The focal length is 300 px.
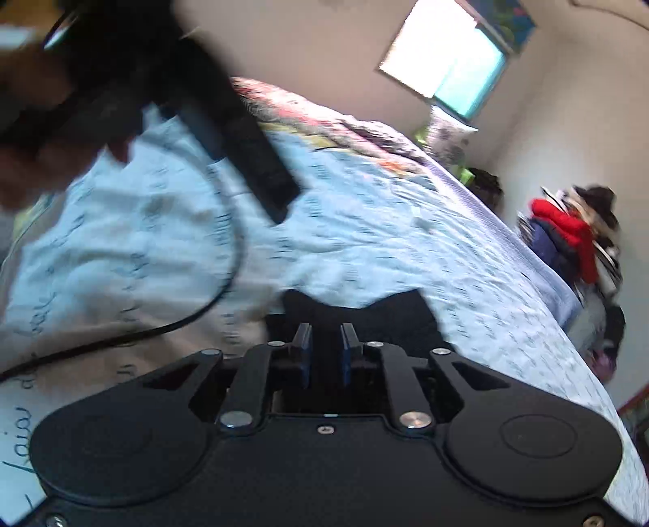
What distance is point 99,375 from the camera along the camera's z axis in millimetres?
121

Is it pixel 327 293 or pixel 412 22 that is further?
pixel 412 22

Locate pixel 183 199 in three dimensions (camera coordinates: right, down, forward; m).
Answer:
(-0.142, -0.063, 0.272)

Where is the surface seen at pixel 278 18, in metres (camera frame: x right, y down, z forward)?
(-0.306, -1.555, 1.444)

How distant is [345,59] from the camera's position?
176.7cm

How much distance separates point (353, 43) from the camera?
5.561ft

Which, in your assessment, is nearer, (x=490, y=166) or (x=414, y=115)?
(x=414, y=115)

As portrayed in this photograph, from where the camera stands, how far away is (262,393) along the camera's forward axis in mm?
66

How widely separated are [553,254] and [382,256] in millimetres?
1723

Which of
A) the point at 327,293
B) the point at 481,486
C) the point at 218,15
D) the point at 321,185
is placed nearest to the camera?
the point at 481,486

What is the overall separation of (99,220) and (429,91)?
2.56 m

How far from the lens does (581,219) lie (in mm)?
1493

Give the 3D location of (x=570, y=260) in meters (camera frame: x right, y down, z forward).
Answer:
(1.516, -0.010, 1.424)

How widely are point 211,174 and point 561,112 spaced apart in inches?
127.67

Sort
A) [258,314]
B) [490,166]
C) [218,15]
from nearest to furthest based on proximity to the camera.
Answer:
1. [258,314]
2. [218,15]
3. [490,166]

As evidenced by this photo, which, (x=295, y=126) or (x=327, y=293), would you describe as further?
(x=295, y=126)

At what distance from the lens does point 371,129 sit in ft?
4.00

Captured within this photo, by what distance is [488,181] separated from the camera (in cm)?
255.4

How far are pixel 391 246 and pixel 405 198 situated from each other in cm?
34.3

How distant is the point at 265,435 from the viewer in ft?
0.17

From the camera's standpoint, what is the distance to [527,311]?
515mm

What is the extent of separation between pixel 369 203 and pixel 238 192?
24.2 centimetres

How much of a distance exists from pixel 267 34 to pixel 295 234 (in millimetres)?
1883
